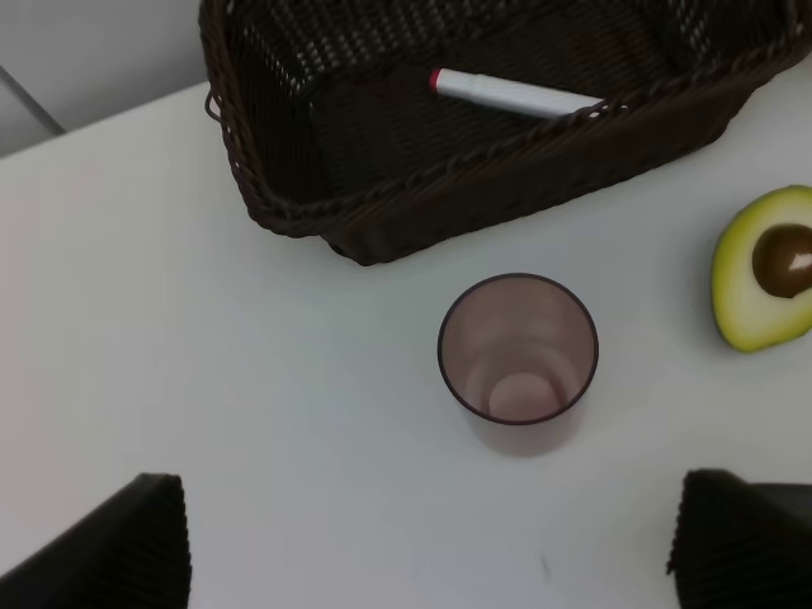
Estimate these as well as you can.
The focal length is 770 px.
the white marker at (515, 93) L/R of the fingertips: Right.
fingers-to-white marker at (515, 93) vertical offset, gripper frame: Up by 0.011 metres.
